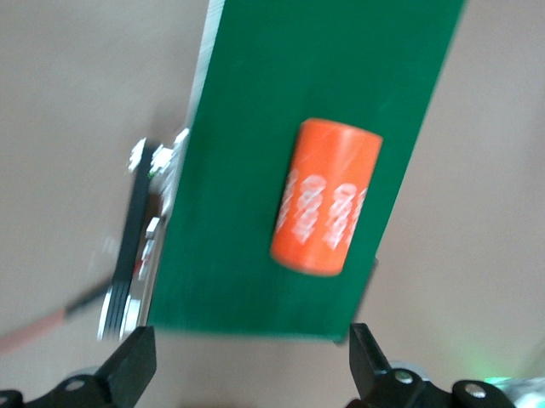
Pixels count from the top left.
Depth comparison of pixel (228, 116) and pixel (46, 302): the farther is pixel (46, 302).
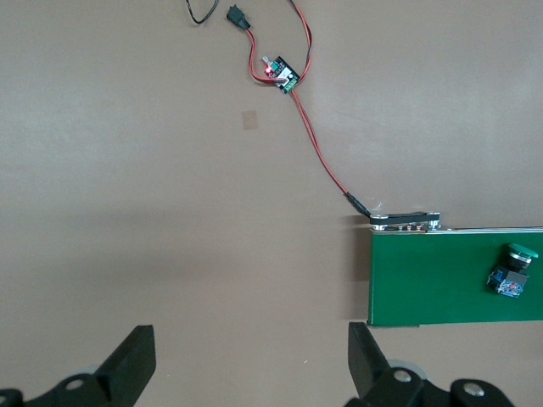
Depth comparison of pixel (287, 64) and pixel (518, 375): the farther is pixel (518, 375).
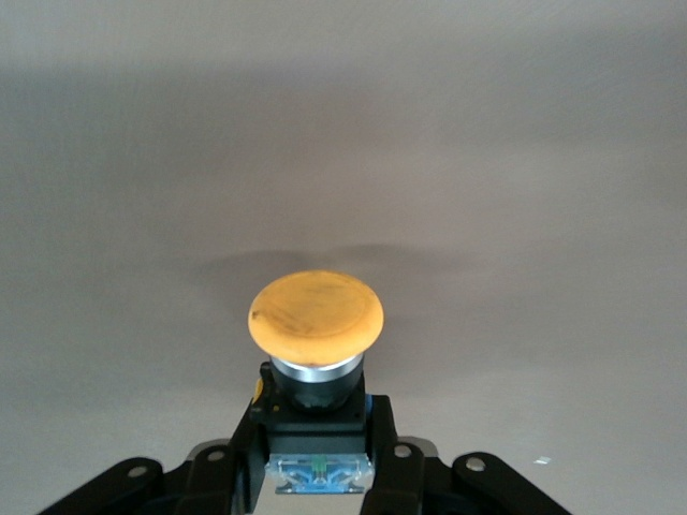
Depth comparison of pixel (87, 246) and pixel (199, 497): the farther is pixel (87, 246).
